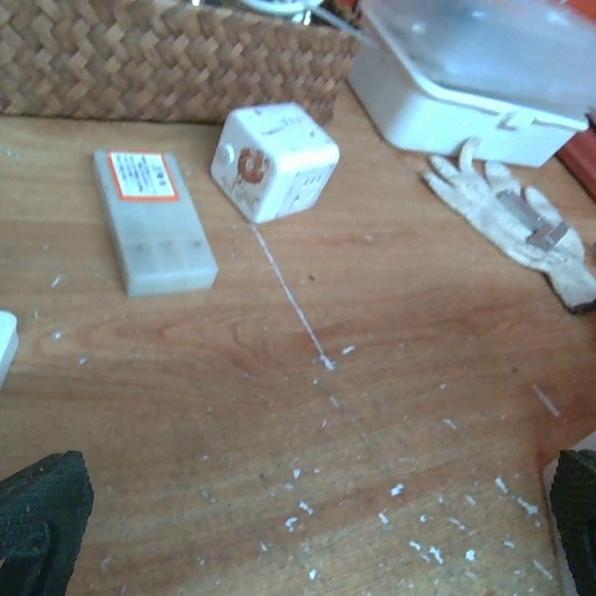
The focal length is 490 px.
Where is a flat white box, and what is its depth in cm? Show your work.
Position in the image: (153, 221)
Endpoints: (112, 230), (194, 208)
Size in the image = √((194 − 112)² + (230 − 208)²) = 85 px
Actual size ≈ 4.9 cm
Distance = focal length × actual size / size in the image = 490 × 4.9 / 85 = 28.2 cm
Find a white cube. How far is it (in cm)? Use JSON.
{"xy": [275, 162], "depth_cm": 28.7}
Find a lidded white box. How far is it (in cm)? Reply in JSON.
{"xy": [482, 62], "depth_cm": 42.0}
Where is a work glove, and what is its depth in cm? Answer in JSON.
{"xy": [519, 217], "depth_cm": 48.4}
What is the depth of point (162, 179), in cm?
29.1
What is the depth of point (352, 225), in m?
0.372
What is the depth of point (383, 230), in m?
0.385
